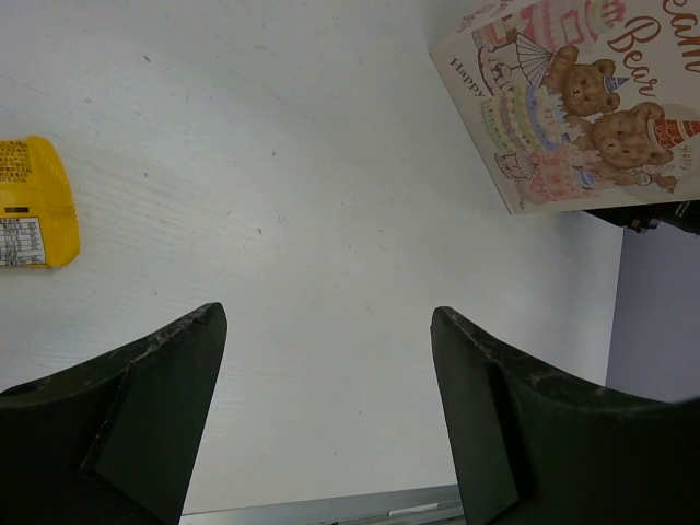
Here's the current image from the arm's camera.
Estimate the distance from the camera to the yellow packet at x=33, y=202.
A: 40.5 centimetres B: 79.5 centimetres C: 20.6 centimetres D: 156.1 centimetres
C: 20.6 centimetres
Distance from camera to the spot at x=478, y=151: does it exceed 70 centimetres?
A: No B: Yes
A: No
How far is the paper bag at x=580, y=98 from where the picture was taken?
A: 34.9 centimetres B: 16.3 centimetres
A: 34.9 centimetres
distance from camera to the spot at x=193, y=295?
A: 27.0 centimetres B: 45.3 centimetres
A: 27.0 centimetres
depth from camera for the spot at x=672, y=220
A: 49.6 centimetres B: 217.4 centimetres C: 23.7 centimetres D: 103.8 centimetres
A: 49.6 centimetres
Based on this photo, what's the distance between the paper bag at x=580, y=98 and the spot at x=38, y=336?
A: 75.0 centimetres B: 22.8 centimetres C: 135.8 centimetres D: 41.4 centimetres
D: 41.4 centimetres
Compared with the spot at x=232, y=458, is the spot at x=675, y=336 farther from the camera?
A: Yes B: No
A: Yes
